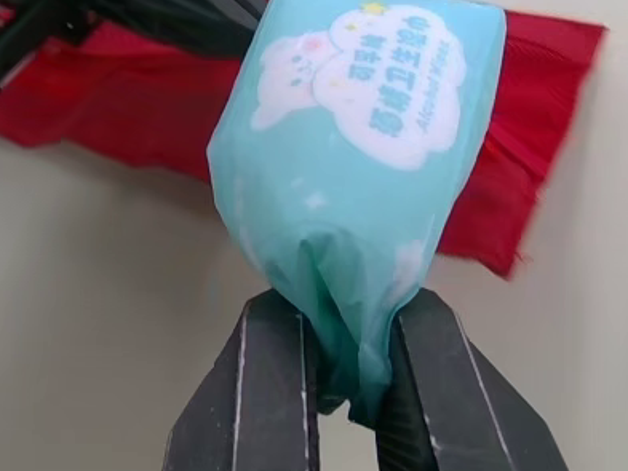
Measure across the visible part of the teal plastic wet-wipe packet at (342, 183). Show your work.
Physical span ≈ 3.9 cm
Edges: (213, 133), (447, 224)
Span in the image = √((447 - 213)² + (224 - 133)²) = 251 px
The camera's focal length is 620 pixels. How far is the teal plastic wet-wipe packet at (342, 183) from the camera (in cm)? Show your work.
Depth = focal length × physical span / span in the image = 620 × 3.9 / 251 = 9.6 cm
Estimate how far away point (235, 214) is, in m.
0.090
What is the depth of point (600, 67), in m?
0.265
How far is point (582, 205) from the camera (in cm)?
23.1
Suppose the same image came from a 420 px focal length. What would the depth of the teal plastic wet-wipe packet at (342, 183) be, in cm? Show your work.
Depth = focal length × physical span / span in the image = 420 × 3.9 / 251 = 6.5 cm
